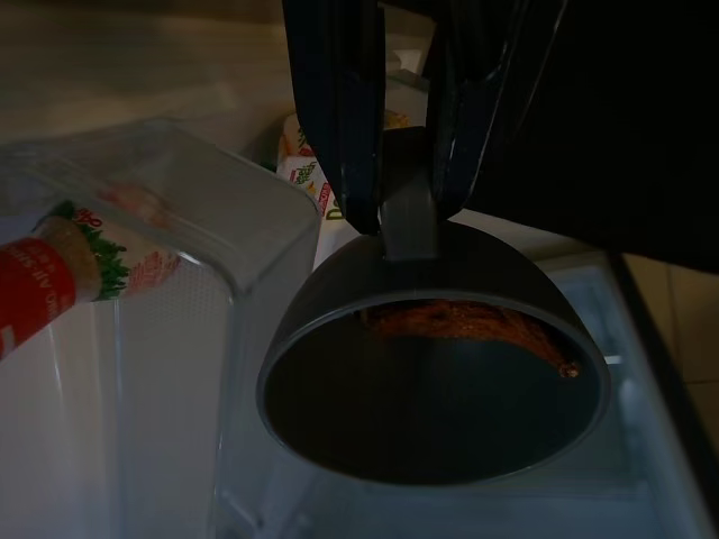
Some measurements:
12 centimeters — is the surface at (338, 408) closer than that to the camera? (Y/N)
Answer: N.
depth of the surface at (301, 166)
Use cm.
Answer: Approx. 34.3 centimeters.
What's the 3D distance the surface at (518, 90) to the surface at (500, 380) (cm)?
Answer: Approx. 10.9 centimeters.
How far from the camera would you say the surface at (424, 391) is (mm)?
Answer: Approx. 165 millimeters.
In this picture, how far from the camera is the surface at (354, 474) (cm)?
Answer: Approx. 14.2 centimeters.
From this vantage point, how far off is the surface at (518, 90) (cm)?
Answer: Approx. 6.6 centimeters.
